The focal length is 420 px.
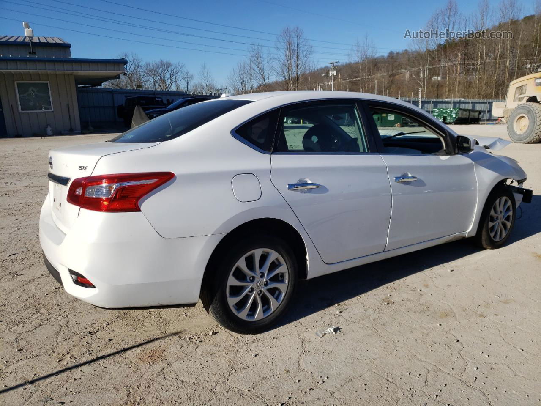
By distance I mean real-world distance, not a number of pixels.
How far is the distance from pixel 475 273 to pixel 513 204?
1.22 meters

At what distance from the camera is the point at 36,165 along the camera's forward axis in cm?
1106

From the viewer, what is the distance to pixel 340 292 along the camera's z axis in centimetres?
370

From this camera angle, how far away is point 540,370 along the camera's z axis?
259cm

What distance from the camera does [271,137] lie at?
119 inches

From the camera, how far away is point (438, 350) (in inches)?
111

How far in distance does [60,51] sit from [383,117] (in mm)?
28656

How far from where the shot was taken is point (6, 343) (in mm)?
2871

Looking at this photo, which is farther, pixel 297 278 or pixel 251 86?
pixel 251 86

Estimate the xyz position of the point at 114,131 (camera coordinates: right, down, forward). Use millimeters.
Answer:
(-9371, -4285, 25562)

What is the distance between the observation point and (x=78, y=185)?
2537 mm

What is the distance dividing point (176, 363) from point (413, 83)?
67812 millimetres

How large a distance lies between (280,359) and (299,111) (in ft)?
5.91

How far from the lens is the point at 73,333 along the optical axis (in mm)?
3006

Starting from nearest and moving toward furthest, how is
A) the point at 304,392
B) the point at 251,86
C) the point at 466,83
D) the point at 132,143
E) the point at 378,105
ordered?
1. the point at 304,392
2. the point at 132,143
3. the point at 378,105
4. the point at 251,86
5. the point at 466,83

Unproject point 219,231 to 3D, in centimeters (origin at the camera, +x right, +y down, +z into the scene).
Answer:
(-32, 17, 264)

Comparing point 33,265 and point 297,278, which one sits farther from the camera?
point 33,265

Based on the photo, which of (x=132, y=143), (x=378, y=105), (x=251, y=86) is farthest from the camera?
(x=251, y=86)

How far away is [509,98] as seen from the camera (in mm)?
16797

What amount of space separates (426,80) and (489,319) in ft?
203

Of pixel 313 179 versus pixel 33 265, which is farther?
pixel 33 265

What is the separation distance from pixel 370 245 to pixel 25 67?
22.3 meters

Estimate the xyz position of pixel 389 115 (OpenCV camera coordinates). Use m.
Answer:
(1.14, -0.83, 4.05)
